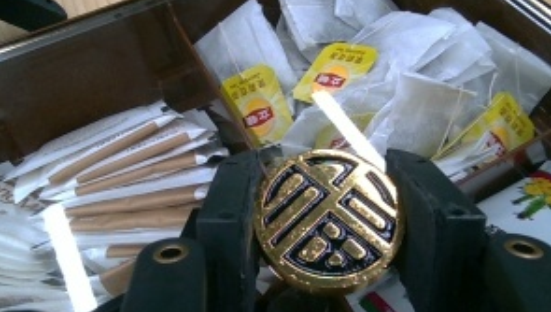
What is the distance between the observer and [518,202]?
14.4 cm

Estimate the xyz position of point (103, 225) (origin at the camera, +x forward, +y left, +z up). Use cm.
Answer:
(13.0, 5.4, -2.2)

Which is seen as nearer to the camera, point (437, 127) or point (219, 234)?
point (219, 234)

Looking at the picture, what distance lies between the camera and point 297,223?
8.4 centimetres

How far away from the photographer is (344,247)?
80 millimetres

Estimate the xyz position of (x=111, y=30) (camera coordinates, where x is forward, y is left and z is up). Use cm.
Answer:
(16.6, 6.7, 5.1)

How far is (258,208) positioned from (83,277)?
0.063 m

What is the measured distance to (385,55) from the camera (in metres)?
0.150

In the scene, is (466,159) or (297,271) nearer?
(297,271)

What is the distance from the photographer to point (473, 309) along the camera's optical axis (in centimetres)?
7.2

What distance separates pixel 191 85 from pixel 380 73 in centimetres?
9.3

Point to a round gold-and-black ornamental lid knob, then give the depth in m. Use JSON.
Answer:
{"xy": [327, 221], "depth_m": 0.084}

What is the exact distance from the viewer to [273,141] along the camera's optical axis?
164 mm

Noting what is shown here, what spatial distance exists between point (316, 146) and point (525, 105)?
93 mm

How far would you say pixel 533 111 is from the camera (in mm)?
166

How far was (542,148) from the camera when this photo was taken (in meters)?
0.149

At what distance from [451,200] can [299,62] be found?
11.8cm

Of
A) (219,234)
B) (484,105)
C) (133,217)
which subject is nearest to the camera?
(219,234)
